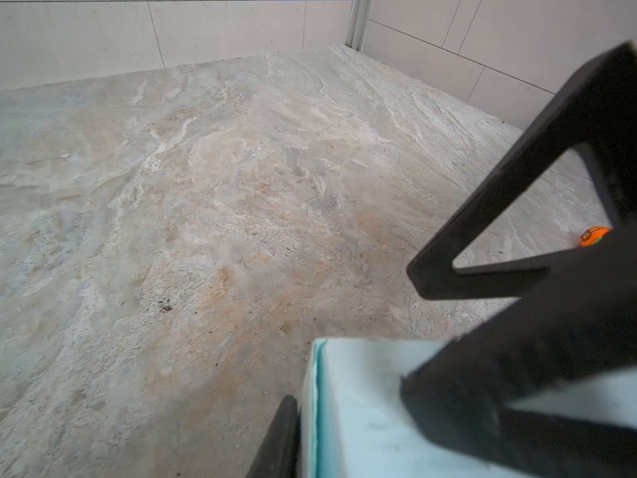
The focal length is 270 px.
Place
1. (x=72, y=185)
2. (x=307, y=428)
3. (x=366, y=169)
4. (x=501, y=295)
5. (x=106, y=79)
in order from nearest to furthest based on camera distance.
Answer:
1. (x=307, y=428)
2. (x=501, y=295)
3. (x=72, y=185)
4. (x=366, y=169)
5. (x=106, y=79)

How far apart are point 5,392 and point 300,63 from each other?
1.892 feet

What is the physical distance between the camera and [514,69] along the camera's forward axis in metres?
0.516

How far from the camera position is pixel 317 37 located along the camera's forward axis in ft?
2.096

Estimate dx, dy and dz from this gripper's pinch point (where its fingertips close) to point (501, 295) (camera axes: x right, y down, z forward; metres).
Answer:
(0.068, -0.037, 0.004)

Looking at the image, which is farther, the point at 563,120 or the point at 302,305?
the point at 302,305

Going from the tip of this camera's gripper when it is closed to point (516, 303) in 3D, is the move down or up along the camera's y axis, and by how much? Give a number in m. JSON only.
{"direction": "up", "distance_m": 0.046}

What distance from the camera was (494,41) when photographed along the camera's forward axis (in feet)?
1.712

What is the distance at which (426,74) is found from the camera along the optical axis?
24.37 inches

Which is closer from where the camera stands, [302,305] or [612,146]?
[612,146]

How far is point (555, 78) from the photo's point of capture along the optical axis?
48.1 centimetres

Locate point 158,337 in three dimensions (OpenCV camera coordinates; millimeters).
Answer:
(-104, 60, 167)

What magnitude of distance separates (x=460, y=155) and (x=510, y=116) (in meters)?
0.252

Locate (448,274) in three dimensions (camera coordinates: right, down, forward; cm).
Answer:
(4.7, 1.3, 9.8)

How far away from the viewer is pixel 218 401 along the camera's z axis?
0.488 ft

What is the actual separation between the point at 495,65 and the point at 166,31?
586 millimetres

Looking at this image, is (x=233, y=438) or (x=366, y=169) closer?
(x=233, y=438)

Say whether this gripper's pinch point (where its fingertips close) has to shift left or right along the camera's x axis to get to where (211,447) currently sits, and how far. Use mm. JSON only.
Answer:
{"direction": "left", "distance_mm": 54}

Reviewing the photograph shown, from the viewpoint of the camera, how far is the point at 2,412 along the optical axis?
13.0cm

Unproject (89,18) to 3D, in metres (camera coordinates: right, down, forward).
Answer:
(-0.314, -0.281, 0.374)

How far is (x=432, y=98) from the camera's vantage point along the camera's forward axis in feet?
1.702

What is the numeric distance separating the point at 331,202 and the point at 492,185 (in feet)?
0.652

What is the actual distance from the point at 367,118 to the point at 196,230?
0.310 meters

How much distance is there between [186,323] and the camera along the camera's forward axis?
17.5 cm

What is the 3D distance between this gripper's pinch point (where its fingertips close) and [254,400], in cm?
7.8

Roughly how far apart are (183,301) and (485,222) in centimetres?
18.5

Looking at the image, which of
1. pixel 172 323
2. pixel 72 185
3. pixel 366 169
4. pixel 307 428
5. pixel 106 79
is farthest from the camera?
pixel 106 79
